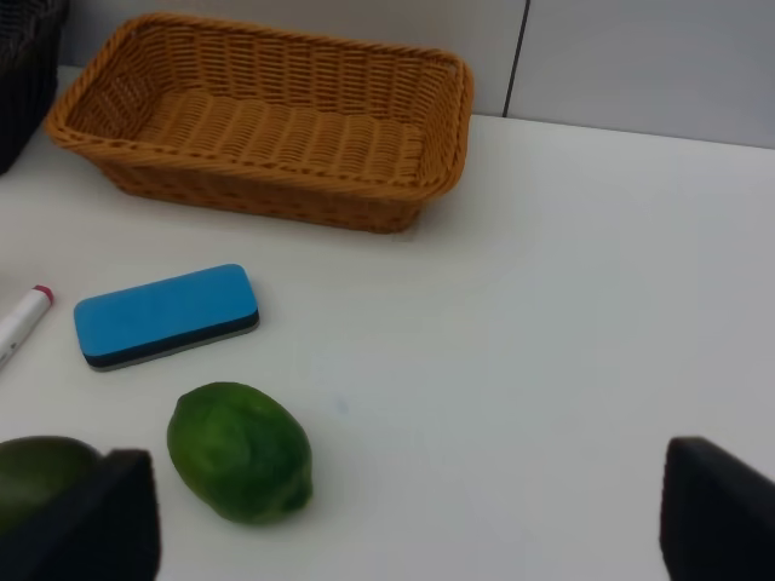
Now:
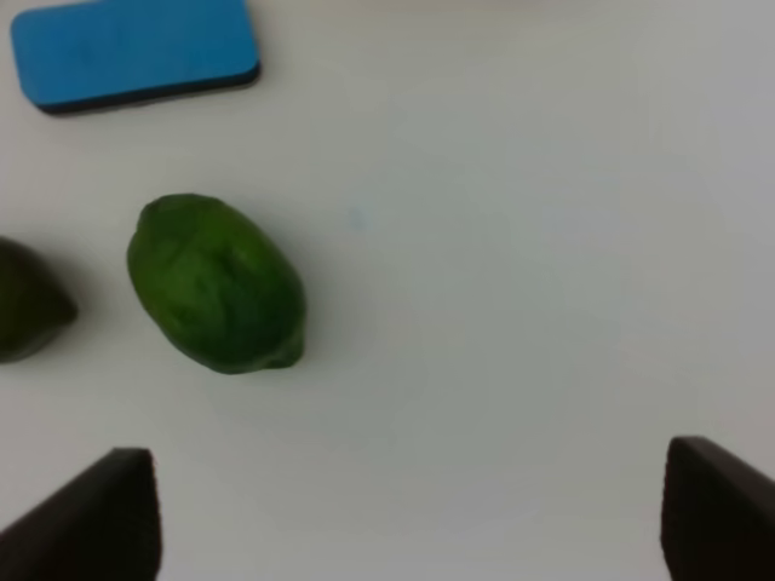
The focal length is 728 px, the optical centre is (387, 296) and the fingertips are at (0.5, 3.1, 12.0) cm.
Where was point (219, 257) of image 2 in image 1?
[241, 409]
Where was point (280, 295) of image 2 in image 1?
[290, 433]
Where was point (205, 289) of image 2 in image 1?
[232, 430]
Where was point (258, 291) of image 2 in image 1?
[273, 428]
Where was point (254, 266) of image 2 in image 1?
[269, 414]
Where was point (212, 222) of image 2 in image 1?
[234, 389]
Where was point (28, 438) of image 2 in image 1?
out of view
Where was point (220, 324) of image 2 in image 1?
[245, 455]
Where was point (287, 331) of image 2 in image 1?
[299, 461]
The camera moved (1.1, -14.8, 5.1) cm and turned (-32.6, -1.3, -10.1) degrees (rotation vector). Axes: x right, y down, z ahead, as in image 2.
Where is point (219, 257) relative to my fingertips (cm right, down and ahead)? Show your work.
In image 1: (241, 409)
Lens distortion: small
Corrected for the turn = (241, 409) rotated by (32.6, 1.3, 10.1) degrees = (267, -52)
Shift in y = -52 - 257 = -309 px
Pixels from centre = -52 - 296 = -348 px
Depth = (focal length * move down - pixels from centre * move ahead) / shift = (728 * (-14.8) - (-348) * 5.1) / (-309) = (-10774.4 - (-1774.8)) / (-309) = -8999.6 / (-309) = 29.1 cm
Right of the camera = (x - centre x) * depth / focal length = (219 - 387) * 29.1 / 728 = -6.7 cm
Down from the camera = (y - centre y) * depth / focal length = (257 - 296) * 29.1 / 728 = -1.6 cm
From the fingertips = (right, down, depth) - fingertips = (-6.7, -1.6, 29.1) - (0.5, 3.1, 12.0) = (-7.2, -4.7, 17.1) cm
Between the fingers? no
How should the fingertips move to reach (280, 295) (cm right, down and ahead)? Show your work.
In image 1: (290, 433)
Lens distortion: small
Corrected for the turn = (290, 433) rotated by (32.6, 1.3, 10.1) degrees = (316, -15)
Shift in y = -15 - 295 = -310 px
Pixels from centre = -15 - 296 = -311 px
Depth = (focal length * move down - pixels from centre * move ahead) / shift = (728 * (-14.8) - (-311) * 5.1) / (-310) = (-10774.4 - (-1586.1)) / (-310) = -9188.3 / (-310) = 29.6 cm
Right of the camera = (x - centre x) * depth / focal length = (280 - 387) * 29.6 / 728 = -4.4 cm
Down from the camera = (y - centre y) * depth / focal length = (295 - 296) * 29.6 / 728 = 0.0 cm
From the fingertips = (right, down, depth) - fingertips = (-4.4, 0.0, 29.6) - (0.5, 3.1, 12.0) = (-4.9, -3.1, 17.6) cm
Between the fingers? no
